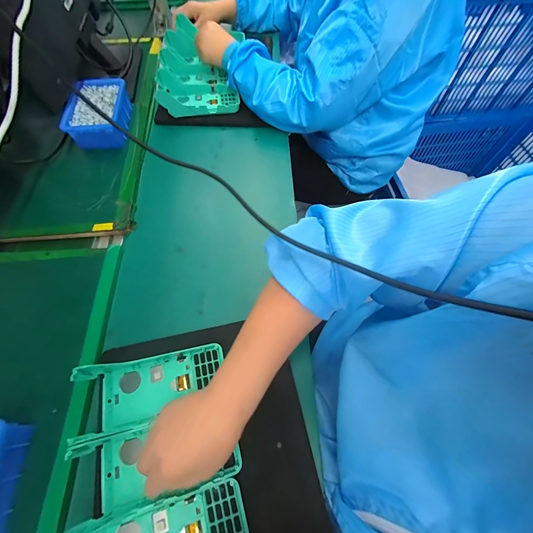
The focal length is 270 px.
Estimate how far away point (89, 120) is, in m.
0.510
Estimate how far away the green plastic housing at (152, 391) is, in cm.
32.9
